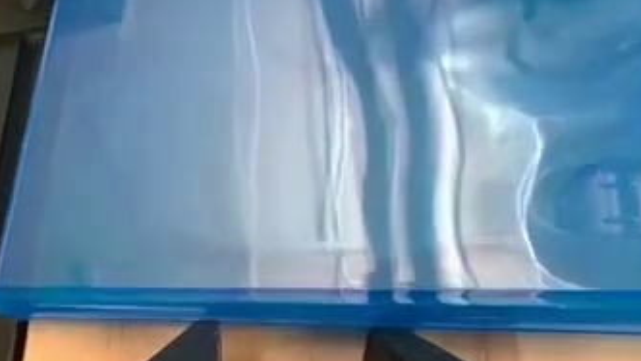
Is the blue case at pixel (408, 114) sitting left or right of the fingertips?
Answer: right
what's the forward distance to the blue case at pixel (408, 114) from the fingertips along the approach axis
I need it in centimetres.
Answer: about 2.0 centimetres
